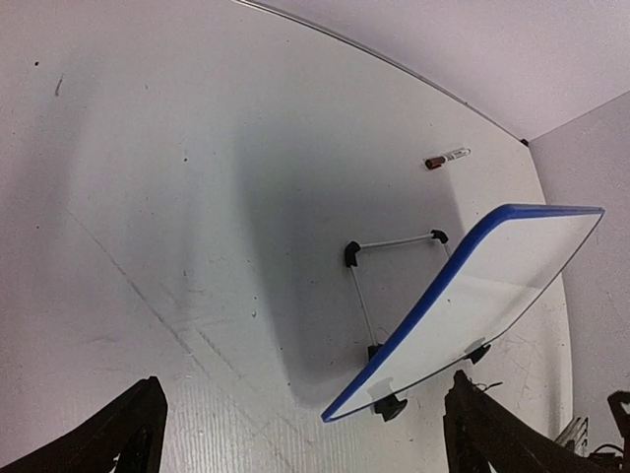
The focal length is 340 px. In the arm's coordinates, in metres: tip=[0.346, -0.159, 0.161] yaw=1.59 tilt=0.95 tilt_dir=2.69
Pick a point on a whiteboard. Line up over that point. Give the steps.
Whiteboard: pixel (519, 246)
Where the gripper would land: (190, 369)
Error right in the image ≈ 0.121 m
Error up in the image ≈ 0.063 m
Image right, in the arm's axes = (cos(yaw), sin(yaw)) = (cos(1.59), sin(1.59)) = (-0.019, 1.000)
Image up, in the arm's axes = (-sin(yaw), cos(yaw)) = (-1.000, -0.019)
Move = error right × image right + error up × image up = 0.121 × (-0.019, 1.000) + 0.063 × (-1.000, -0.019) = (-0.065, 0.120) m
Target = tip + move = (0.346, -0.159) + (-0.065, 0.120) = (0.281, -0.039) m
Distance to move = √((-0.065)² + 0.120²) = 0.136 m
Already lined up (within 0.02 m)? 0.136 ≥ 0.02, so no
